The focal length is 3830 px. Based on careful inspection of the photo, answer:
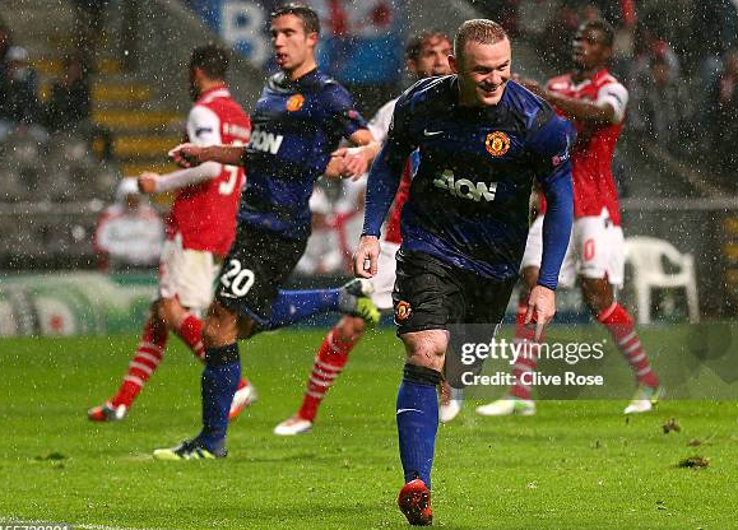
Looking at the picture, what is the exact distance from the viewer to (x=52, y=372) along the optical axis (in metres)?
26.8

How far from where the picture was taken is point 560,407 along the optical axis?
846 inches

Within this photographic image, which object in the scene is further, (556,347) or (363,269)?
(556,347)

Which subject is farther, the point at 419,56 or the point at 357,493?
the point at 419,56

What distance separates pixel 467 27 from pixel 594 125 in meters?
8.01

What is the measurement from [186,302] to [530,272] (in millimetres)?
2009

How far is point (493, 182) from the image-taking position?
43.7 ft

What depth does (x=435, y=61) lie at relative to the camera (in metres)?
19.1

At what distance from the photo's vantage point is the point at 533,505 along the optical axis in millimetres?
13889

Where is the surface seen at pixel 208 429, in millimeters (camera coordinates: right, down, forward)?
(-713, 733, 17001)

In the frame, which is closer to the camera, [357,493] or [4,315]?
[357,493]

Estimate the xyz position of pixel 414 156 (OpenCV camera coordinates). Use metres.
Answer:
(0.23, -0.54, 18.91)

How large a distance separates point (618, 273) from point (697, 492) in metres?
6.77

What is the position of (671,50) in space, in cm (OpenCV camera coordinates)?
(304, -216, 3856)

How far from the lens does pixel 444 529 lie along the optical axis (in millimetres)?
12608

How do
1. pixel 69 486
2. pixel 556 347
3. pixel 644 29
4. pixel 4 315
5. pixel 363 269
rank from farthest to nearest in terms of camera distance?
pixel 644 29, pixel 4 315, pixel 556 347, pixel 69 486, pixel 363 269

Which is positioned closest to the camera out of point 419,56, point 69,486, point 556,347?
point 69,486

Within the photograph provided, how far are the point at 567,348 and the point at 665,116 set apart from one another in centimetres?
1239

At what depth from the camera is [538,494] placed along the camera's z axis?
14.5 metres

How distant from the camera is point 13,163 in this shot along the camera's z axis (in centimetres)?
3741

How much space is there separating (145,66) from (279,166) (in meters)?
24.6

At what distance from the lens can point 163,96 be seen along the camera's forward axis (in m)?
41.7

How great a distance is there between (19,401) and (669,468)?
799 cm
